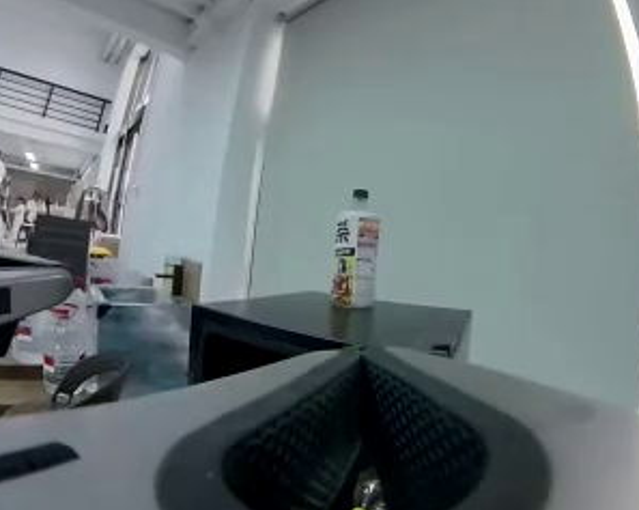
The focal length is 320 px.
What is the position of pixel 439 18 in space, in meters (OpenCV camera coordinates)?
(0.521, -1.040, 1.128)

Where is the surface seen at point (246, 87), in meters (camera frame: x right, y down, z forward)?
(-0.511, -1.090, 1.953)

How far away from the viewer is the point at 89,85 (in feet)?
20.23

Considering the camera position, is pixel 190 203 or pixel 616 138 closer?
pixel 616 138

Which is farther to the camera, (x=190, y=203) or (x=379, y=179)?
(x=190, y=203)

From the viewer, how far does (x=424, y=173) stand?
121.1cm

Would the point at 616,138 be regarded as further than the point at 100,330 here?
No

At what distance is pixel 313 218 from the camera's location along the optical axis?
5.532 feet

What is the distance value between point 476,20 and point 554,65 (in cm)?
41.1

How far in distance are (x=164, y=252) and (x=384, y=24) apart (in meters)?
2.33

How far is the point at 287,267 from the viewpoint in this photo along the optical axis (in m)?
1.83

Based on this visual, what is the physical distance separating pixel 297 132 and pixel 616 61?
1589 mm

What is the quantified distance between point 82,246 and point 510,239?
3379 mm

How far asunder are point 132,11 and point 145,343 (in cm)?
286.8

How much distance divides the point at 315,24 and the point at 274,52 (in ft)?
1.36

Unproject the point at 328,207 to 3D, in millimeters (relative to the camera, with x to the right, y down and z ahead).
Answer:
(41, -235, 1608)

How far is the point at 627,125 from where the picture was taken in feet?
2.20

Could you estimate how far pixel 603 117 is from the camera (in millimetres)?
719

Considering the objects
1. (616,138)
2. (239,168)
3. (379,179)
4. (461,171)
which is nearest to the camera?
(616,138)

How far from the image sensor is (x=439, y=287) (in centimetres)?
116.6

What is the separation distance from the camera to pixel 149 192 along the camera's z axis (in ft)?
10.15

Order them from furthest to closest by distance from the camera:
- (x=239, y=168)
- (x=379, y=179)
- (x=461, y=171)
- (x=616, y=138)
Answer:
(x=239, y=168), (x=379, y=179), (x=461, y=171), (x=616, y=138)

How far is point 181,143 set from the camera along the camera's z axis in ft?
8.29
